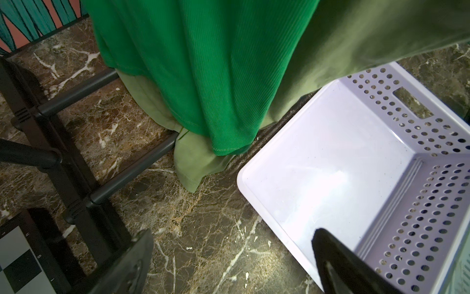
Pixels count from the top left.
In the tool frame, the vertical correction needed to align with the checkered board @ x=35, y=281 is 5.8 in down.
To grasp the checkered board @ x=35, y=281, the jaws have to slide left.
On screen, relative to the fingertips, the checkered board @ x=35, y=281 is lower.
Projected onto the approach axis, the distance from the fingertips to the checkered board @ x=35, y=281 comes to 1.8 in.
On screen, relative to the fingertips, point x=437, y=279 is lower.
